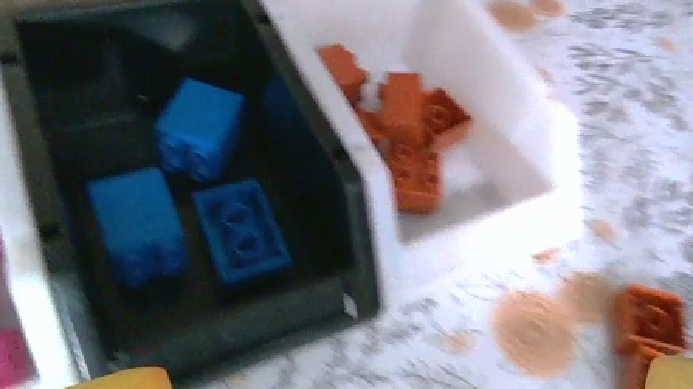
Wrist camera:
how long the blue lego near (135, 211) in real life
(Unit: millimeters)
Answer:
Physically, the blue lego near (135, 211) is about 49 millimeters in length.
